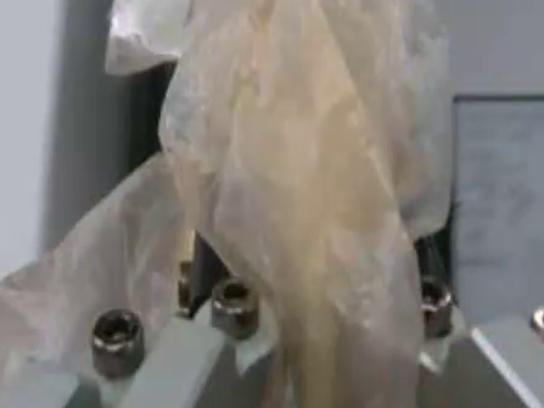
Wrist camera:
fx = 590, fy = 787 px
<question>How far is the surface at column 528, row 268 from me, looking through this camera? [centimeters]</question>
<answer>About 268.1 centimeters</answer>
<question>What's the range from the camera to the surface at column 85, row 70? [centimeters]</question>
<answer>About 95.0 centimeters</answer>
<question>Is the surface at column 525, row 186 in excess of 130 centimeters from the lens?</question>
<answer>Yes</answer>
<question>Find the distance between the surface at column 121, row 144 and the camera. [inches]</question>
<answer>About 42.5 inches</answer>
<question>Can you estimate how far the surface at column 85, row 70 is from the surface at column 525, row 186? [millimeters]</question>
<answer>About 2246 millimeters</answer>
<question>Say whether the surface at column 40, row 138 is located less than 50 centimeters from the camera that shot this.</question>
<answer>No</answer>
